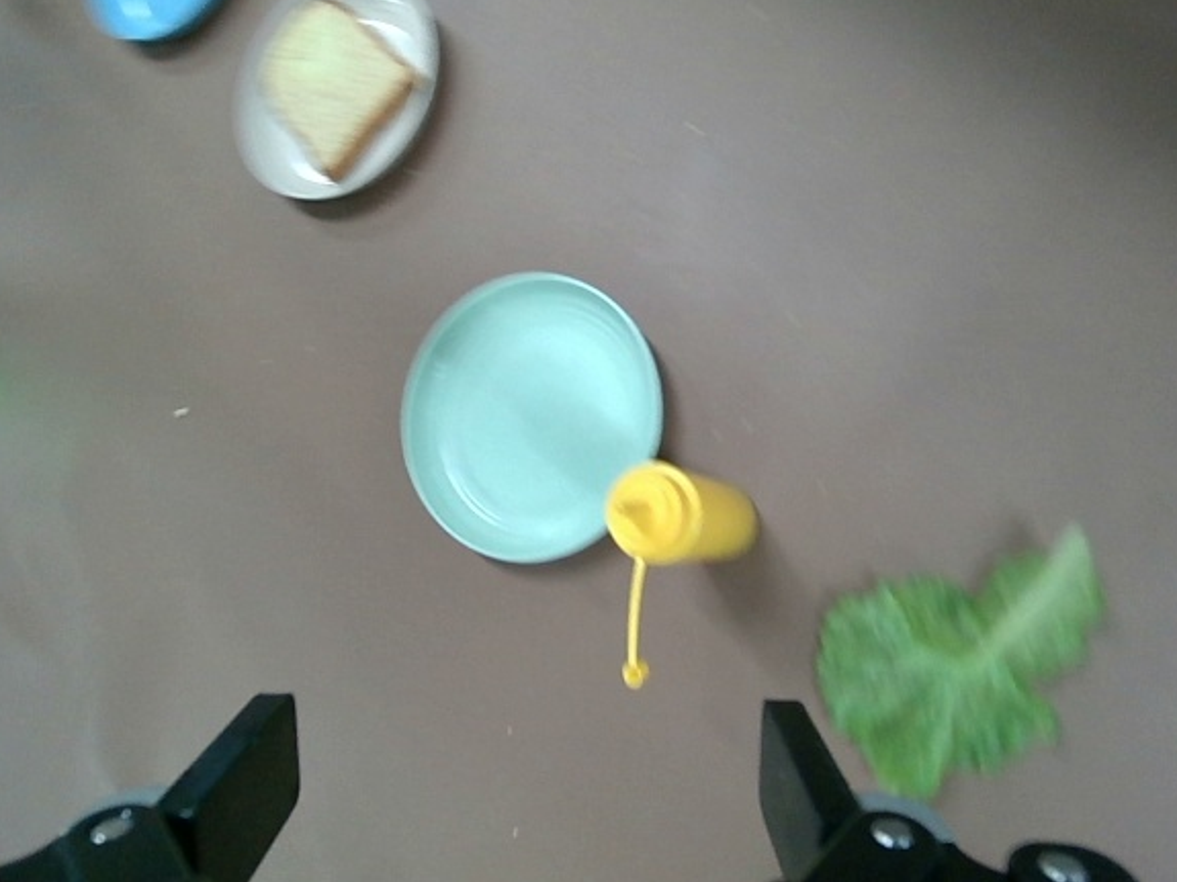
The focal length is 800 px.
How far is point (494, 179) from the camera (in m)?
0.609
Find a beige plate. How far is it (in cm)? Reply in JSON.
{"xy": [406, 27], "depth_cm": 64.8}
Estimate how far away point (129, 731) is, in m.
0.698
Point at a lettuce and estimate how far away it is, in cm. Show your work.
Pixel: (965, 664)
Endpoints: (830, 713), (1088, 638)
Apparent span = √((1088 − 830)² + (713 − 638)²) = 269 px
True span ≈ 14.0 cm
Distance from the camera = focal length × true span ÷ apparent span = 800 × 14.0 ÷ 269 = 41.6 cm
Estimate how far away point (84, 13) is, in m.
0.855
